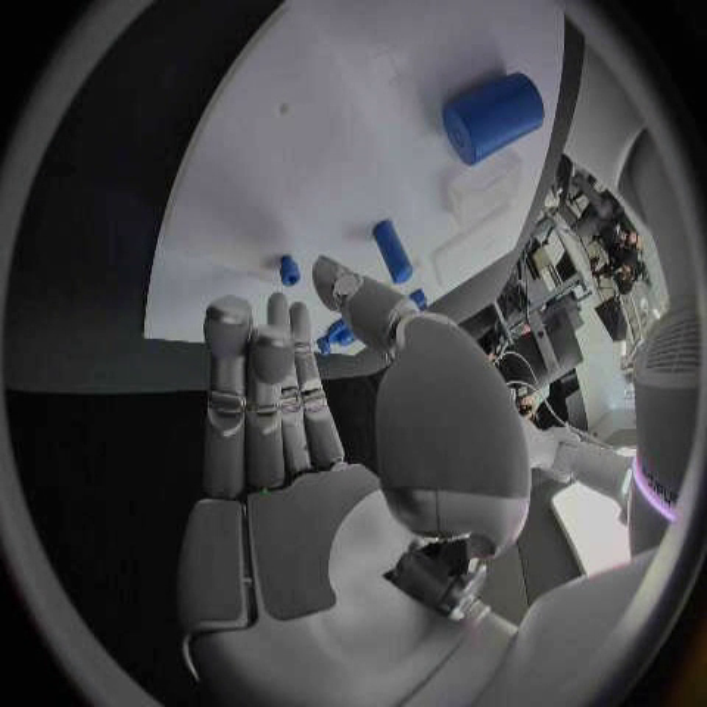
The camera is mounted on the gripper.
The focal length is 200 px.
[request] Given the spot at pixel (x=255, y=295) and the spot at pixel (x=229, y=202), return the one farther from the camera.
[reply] The spot at pixel (x=255, y=295)
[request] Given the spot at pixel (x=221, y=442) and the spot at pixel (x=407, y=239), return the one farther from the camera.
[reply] The spot at pixel (x=407, y=239)
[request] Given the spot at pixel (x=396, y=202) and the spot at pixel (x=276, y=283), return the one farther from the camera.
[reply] The spot at pixel (x=276, y=283)
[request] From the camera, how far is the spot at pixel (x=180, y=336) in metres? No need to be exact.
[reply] 0.17 meters
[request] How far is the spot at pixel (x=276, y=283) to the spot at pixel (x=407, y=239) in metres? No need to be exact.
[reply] 0.13 meters
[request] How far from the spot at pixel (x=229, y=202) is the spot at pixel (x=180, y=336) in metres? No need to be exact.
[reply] 0.15 meters
